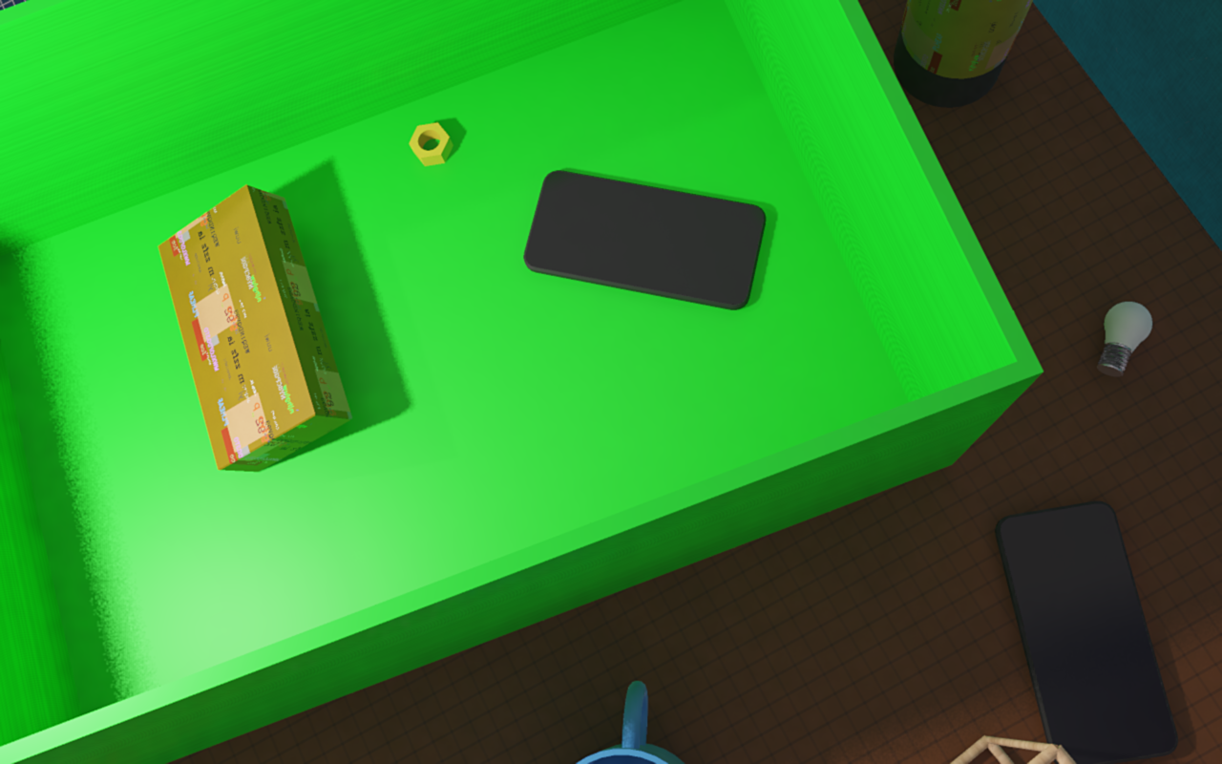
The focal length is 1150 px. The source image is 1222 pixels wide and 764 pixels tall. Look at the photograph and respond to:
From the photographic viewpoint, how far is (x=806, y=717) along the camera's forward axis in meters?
0.716

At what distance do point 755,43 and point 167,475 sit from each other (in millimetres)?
508

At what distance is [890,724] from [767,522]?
0.494ft

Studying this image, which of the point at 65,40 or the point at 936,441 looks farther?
the point at 65,40

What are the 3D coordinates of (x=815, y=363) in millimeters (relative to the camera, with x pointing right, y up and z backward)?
(138, 13, -774)

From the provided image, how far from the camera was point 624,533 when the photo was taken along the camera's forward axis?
544mm

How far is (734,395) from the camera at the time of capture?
2.535 ft

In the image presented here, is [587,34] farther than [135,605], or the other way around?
[587,34]

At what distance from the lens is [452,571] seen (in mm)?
758

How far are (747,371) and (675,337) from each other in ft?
0.178

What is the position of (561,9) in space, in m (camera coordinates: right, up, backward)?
(-0.035, 0.264, -0.814)

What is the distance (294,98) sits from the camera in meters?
0.801

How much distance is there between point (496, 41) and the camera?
822mm

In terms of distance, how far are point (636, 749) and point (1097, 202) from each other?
0.482m

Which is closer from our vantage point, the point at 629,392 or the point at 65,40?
the point at 65,40

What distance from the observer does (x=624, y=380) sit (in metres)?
0.782

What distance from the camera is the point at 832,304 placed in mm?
784
